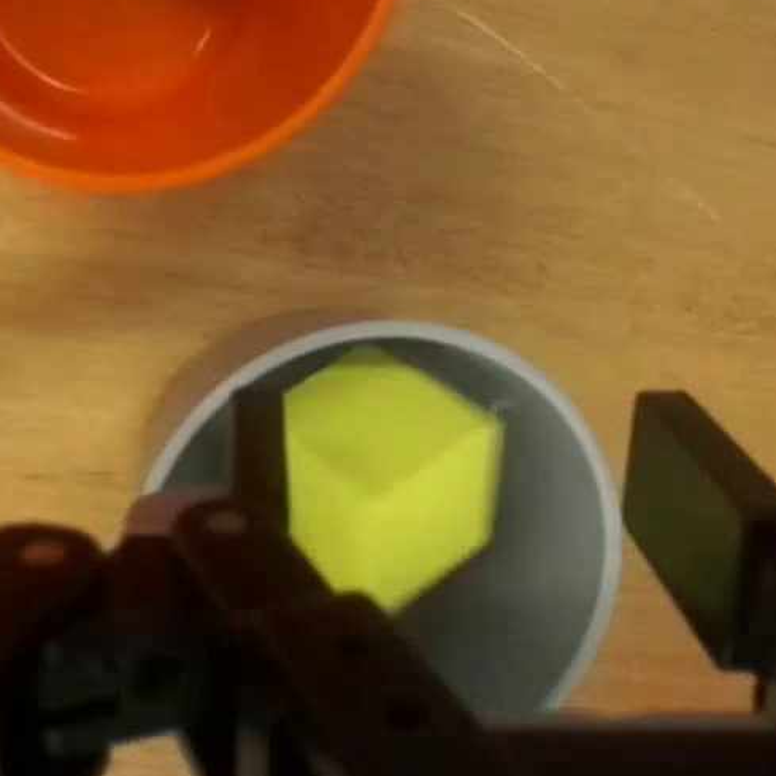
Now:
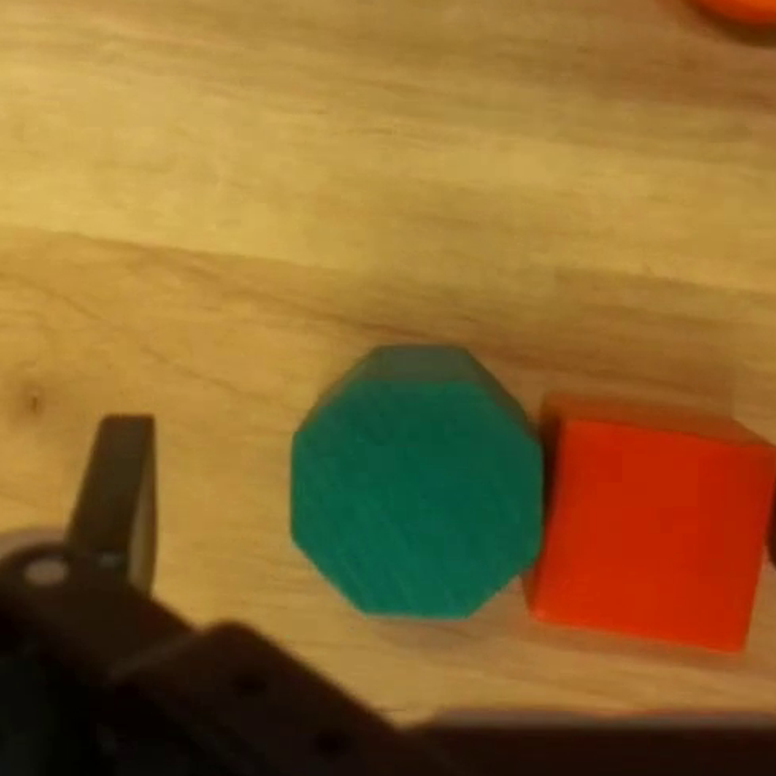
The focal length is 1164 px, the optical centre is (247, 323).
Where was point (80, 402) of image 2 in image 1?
out of view
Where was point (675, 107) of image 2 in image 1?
out of view
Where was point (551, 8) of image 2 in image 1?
out of view
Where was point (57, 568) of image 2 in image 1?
on the gripper
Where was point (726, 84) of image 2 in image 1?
out of view
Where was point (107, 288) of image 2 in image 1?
out of view
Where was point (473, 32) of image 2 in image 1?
out of view
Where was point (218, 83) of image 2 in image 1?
out of view
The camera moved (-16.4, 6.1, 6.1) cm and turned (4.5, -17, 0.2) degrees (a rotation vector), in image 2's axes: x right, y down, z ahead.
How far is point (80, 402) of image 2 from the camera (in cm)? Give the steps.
In image 1: out of view, so can't triangulate
Depth ≈ 21.6 cm
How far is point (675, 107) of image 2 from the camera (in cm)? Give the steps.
In image 1: out of view, so can't triangulate
Depth ≈ 19.6 cm
